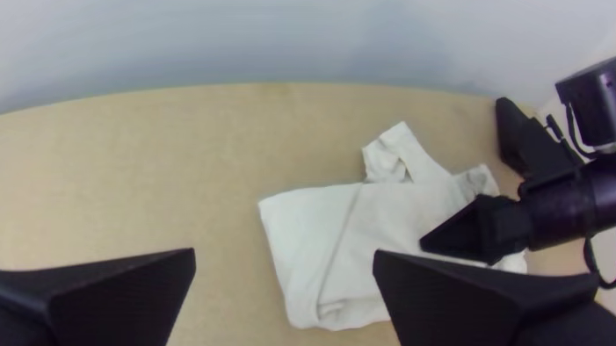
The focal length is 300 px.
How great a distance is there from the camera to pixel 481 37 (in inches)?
17.49

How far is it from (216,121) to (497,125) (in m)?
0.472

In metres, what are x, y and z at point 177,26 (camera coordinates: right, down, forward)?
(-0.159, -0.185, 0.321)

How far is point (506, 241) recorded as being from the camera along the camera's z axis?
0.200 meters

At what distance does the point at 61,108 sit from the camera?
30.6 centimetres

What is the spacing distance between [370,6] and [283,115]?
195mm

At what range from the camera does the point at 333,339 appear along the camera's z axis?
260 millimetres

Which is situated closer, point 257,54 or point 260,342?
point 260,342

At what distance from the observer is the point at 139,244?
259mm

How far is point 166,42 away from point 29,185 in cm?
25.4

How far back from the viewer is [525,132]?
0.429 metres

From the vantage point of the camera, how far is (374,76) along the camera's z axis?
1.604ft

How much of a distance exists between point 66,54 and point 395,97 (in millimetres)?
476

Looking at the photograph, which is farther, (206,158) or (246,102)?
(246,102)

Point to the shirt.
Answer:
[383, 245]

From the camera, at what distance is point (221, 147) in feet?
1.085

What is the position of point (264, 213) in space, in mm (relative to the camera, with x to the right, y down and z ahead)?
(-41, 39, 289)

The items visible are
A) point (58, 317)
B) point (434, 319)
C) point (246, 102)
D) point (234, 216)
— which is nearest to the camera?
point (58, 317)
